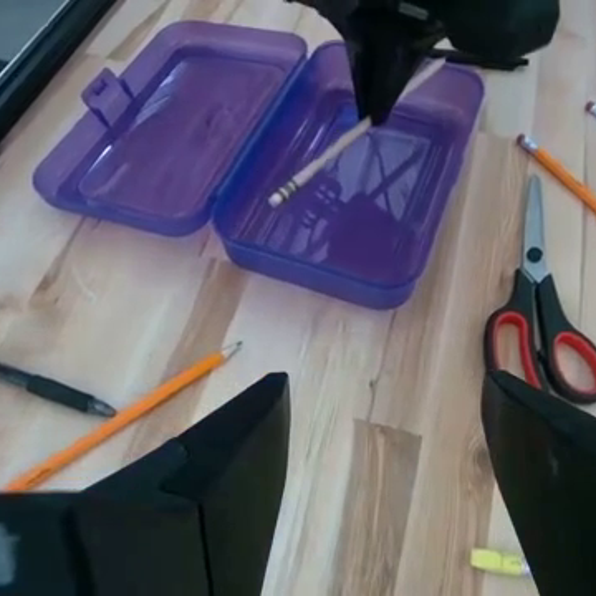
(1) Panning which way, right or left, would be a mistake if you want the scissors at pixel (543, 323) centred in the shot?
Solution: left
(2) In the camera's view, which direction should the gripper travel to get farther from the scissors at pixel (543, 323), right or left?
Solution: left
